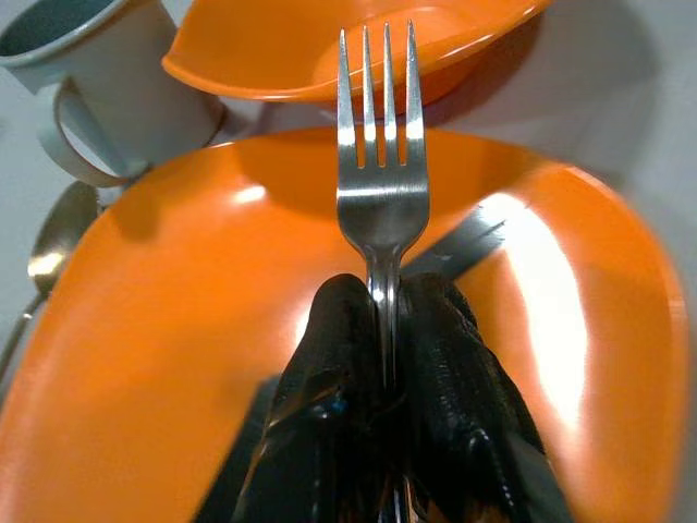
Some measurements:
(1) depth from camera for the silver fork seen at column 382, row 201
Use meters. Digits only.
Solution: 0.113
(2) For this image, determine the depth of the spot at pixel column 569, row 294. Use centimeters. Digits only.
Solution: 12.7
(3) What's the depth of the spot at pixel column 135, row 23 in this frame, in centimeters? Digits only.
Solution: 19.6
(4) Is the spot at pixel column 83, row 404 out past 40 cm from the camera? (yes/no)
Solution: no
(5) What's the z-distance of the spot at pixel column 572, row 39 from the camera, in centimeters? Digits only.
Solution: 20.1
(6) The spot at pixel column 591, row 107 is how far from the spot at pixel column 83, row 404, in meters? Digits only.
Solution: 0.230
